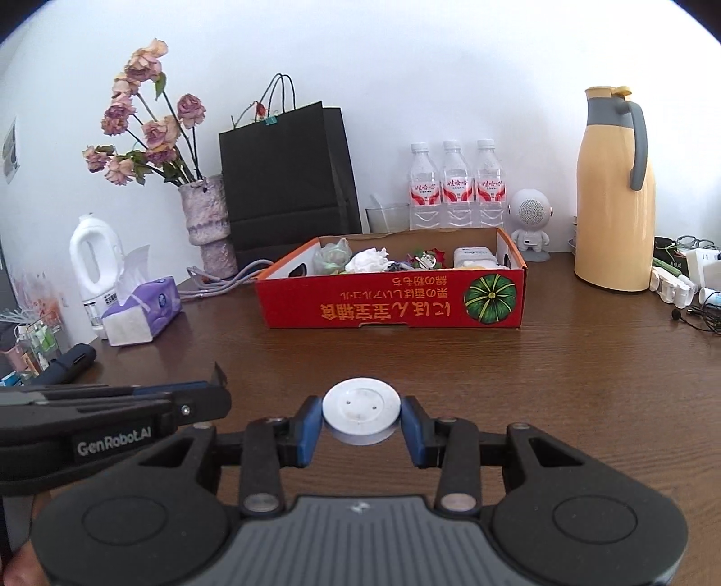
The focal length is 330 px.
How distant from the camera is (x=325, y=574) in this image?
1.56 inches

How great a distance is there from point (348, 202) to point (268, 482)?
2.024ft

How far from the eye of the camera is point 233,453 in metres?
0.09

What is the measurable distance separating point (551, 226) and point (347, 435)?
25.16 inches

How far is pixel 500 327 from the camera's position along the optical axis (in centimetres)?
35.5

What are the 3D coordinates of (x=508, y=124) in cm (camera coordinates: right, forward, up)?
(28.1, 51.1, 38.3)

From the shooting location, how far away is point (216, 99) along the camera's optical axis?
0.62 metres

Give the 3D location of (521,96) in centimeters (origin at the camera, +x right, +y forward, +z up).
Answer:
(30.6, 47.5, 43.6)

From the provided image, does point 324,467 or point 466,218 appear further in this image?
point 466,218

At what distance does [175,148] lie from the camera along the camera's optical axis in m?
0.54

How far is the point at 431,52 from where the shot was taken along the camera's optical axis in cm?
47.9

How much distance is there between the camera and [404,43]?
0.48 m

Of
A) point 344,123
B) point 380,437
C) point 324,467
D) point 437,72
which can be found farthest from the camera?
point 344,123

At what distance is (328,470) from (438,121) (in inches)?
24.30

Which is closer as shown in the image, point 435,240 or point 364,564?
point 364,564

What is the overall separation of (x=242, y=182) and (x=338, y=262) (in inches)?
10.72

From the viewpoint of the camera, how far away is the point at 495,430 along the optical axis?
0.23 meters

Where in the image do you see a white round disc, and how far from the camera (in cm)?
[362,408], 14.6 cm
